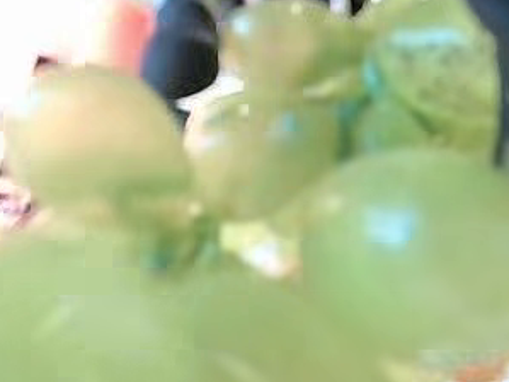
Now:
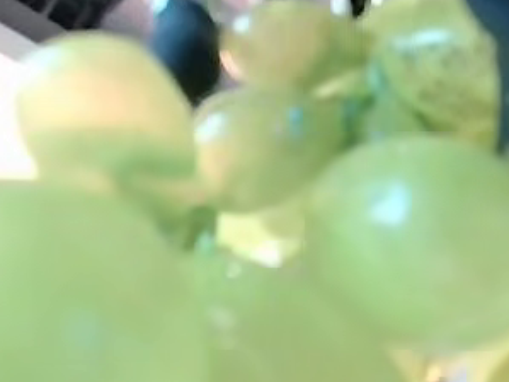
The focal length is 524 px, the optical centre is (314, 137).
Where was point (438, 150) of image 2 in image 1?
moved
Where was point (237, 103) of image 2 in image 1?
moved
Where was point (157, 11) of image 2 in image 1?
on the gripper
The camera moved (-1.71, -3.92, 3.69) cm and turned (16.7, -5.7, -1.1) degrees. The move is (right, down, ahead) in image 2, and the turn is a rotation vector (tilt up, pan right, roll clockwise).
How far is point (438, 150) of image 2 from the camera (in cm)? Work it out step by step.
Same point in image 1: it moved, so can't triangulate
Depth: about 7.5 cm
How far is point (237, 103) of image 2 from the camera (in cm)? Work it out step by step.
Same point in image 1: it moved, so can't triangulate
Depth: about 10.0 cm
